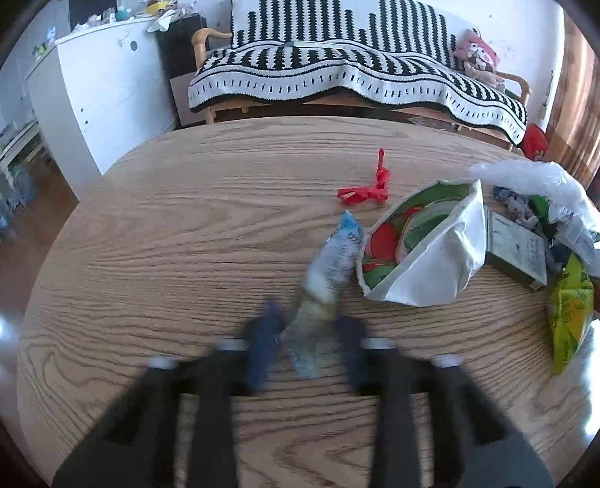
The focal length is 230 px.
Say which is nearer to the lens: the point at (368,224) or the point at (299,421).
The point at (299,421)
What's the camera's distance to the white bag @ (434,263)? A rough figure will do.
101 mm
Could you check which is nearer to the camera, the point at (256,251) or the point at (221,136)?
The point at (256,251)
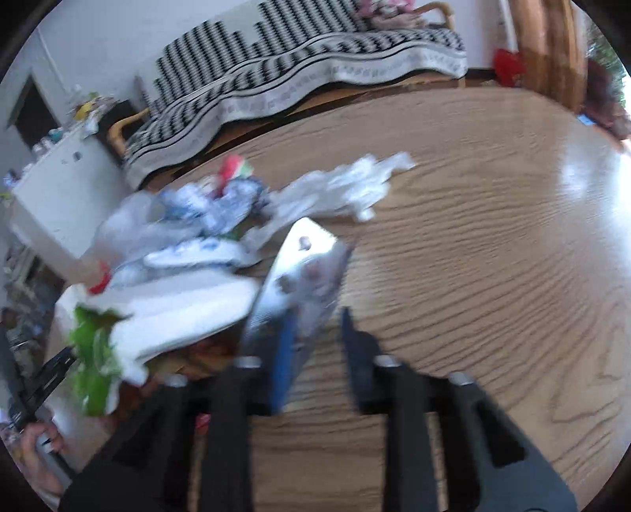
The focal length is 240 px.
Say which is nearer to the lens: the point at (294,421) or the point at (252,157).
The point at (294,421)
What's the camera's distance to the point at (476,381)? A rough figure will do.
89 mm
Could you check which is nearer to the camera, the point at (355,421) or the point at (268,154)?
The point at (355,421)
